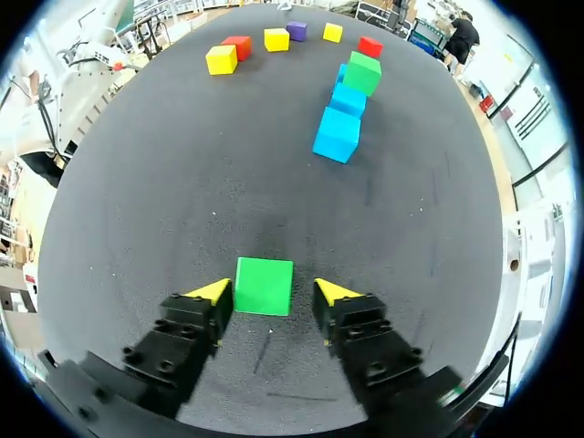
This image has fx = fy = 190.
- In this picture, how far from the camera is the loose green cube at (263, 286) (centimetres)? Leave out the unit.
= 9.5
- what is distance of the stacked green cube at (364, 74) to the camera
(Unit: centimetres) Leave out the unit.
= 12.3
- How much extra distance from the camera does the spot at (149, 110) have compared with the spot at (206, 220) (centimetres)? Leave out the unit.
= 3.3
